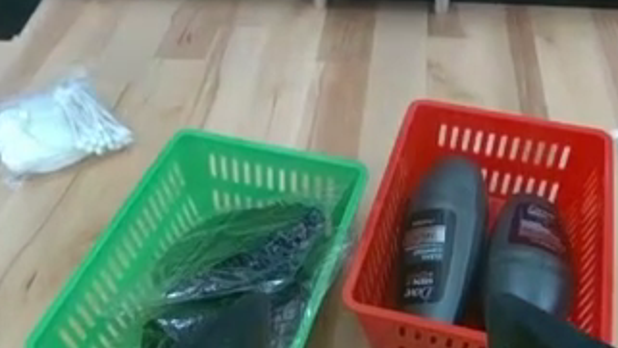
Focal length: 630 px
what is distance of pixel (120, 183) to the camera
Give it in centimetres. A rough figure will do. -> Roughly 41cm.
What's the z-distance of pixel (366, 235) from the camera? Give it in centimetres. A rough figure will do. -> Roughly 29cm.
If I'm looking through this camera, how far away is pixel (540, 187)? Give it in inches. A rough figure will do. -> Roughly 14in.
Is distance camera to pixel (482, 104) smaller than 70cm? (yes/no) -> Yes.
